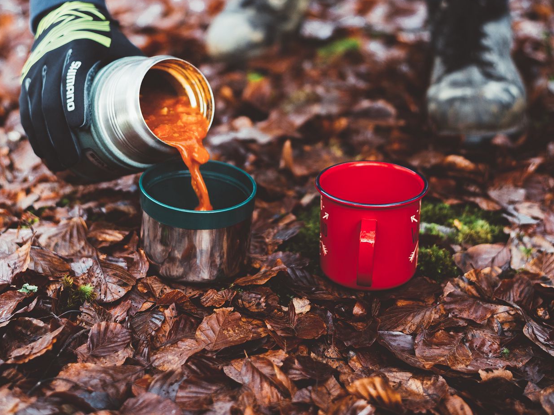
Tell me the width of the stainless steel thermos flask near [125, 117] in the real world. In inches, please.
~4 in

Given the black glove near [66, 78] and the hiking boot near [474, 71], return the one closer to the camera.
the black glove

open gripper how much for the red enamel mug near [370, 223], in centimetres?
~8 cm

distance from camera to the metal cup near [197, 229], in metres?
~0.78 m

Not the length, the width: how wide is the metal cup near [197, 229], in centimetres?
~9 cm

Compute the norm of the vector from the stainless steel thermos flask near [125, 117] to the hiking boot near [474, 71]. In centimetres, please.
~45 cm

